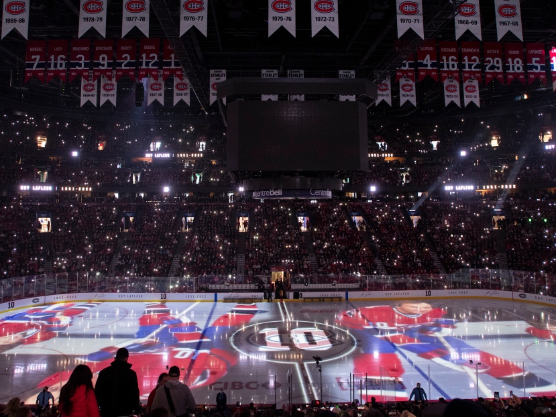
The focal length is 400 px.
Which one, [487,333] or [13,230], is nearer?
[487,333]

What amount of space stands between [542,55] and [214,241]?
26570 mm

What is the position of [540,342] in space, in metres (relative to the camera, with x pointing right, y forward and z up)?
(11.89, 18.06, -6.08)

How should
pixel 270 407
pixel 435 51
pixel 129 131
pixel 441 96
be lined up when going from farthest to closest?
pixel 129 131, pixel 441 96, pixel 435 51, pixel 270 407

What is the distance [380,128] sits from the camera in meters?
48.2

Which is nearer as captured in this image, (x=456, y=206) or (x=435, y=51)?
(x=435, y=51)

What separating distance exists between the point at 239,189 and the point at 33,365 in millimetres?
28969

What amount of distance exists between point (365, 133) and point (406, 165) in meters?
28.9

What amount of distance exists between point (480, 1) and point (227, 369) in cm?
1934

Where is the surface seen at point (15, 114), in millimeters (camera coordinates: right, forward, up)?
(-26146, 39172, 9369)

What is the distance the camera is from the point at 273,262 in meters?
33.4

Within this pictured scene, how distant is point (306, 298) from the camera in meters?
29.2

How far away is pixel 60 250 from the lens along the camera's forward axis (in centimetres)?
3384

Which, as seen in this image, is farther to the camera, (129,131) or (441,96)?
(129,131)

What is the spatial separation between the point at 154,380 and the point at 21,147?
1391 inches

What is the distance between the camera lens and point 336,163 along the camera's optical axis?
1757cm

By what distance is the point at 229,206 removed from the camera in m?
41.0

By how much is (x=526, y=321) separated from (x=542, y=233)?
1411 centimetres

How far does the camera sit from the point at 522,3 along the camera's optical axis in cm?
1859

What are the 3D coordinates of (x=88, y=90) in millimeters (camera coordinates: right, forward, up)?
(-9506, 19763, 5927)

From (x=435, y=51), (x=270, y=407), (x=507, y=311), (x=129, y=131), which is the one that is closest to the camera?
(x=270, y=407)

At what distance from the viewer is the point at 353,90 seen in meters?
16.9

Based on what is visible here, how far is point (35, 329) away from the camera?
20.9 m
